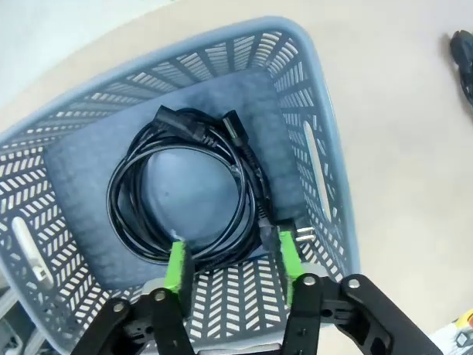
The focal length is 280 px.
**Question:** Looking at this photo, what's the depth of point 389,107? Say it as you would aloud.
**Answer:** Two hundred seventy-six millimetres.

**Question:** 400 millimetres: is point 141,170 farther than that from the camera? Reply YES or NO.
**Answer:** NO.

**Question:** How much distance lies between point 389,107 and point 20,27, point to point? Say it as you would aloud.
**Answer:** Four hundred seventy-seven millimetres.

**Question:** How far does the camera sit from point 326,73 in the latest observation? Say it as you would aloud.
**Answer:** Two hundred seventy millimetres.

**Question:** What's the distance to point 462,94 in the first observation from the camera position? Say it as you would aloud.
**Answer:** Two hundred sixty-eight millimetres.

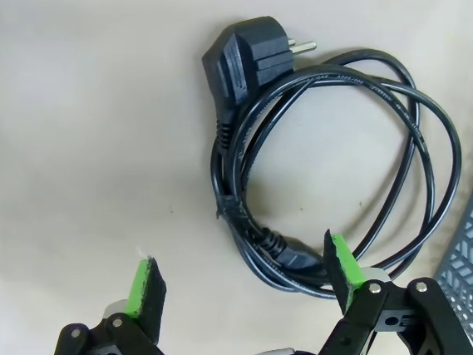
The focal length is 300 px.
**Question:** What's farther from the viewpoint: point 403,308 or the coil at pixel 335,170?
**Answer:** The coil at pixel 335,170.

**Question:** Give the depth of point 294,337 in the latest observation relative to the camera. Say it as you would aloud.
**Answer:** Two hundred forty-four millimetres.

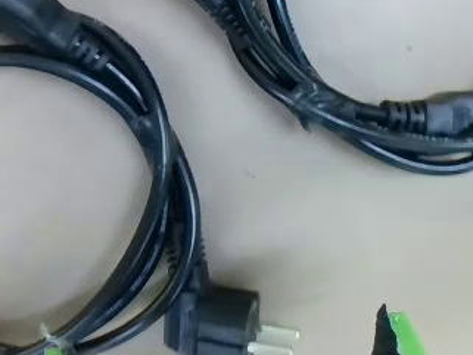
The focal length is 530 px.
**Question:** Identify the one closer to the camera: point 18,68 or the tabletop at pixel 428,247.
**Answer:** Point 18,68.

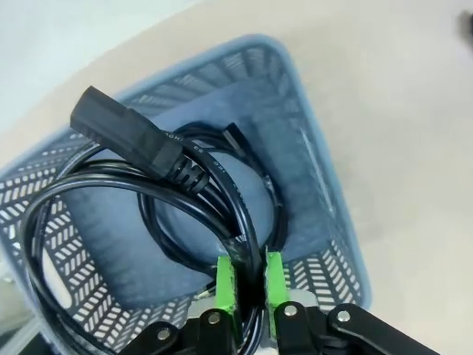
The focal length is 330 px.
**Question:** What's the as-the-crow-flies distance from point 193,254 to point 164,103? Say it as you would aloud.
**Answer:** One hundred seventy-five millimetres.

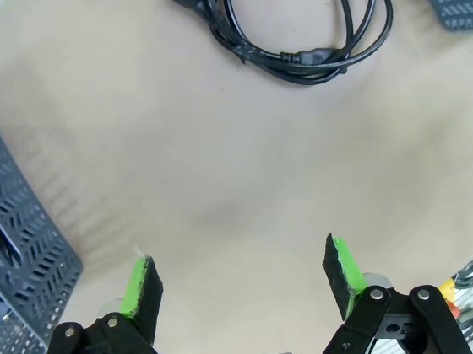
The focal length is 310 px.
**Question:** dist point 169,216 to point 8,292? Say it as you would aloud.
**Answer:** One hundred sixty-nine millimetres.

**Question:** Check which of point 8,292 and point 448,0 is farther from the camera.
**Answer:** Point 448,0.

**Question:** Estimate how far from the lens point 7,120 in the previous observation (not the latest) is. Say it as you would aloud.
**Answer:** Three hundred seventy-four millimetres.

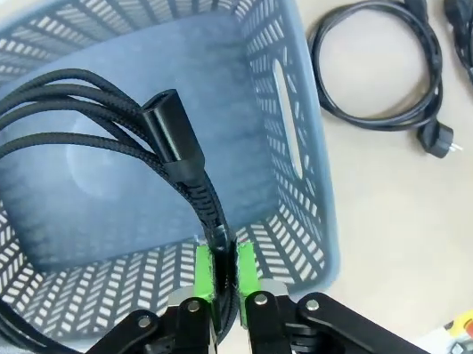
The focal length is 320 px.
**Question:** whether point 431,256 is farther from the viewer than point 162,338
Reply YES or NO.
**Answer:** YES.

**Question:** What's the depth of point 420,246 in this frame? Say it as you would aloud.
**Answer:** Three hundred sixty millimetres.

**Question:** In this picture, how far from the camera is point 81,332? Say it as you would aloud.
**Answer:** Two hundred seven millimetres.

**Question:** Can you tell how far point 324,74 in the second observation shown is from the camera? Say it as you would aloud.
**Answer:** One hundred thirty-one millimetres.

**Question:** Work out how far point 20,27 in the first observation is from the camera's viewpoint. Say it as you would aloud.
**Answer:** Two hundred fifty-three millimetres.

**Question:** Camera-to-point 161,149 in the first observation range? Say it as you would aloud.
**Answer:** Two hundred fifty-four millimetres.

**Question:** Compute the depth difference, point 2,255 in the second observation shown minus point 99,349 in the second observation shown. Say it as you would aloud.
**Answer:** Ninety-eight millimetres.

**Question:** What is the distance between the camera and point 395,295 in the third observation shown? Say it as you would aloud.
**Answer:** Two hundred thirty-four millimetres.

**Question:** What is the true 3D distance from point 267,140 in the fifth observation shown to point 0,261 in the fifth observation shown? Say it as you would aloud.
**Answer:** Two hundred fifty-seven millimetres.

